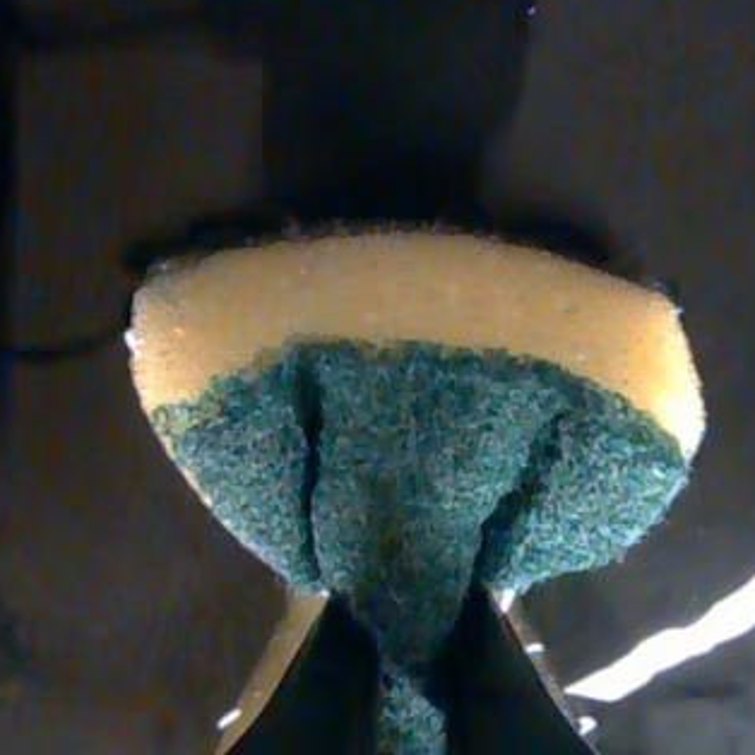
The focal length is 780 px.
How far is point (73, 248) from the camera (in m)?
0.085
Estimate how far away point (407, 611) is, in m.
0.087
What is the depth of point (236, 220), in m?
0.087
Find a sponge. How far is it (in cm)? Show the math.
Position in the image: (417, 409)
Edges: (246, 546), (618, 280)
Apparent size = sqrt((618 - 246)^2 + (546 - 280)^2) = 457 px
True size ≈ 5.5 cm
Depth = focal length * true size / apparent size = 780 * 5.5 / 457 = 9.4 cm
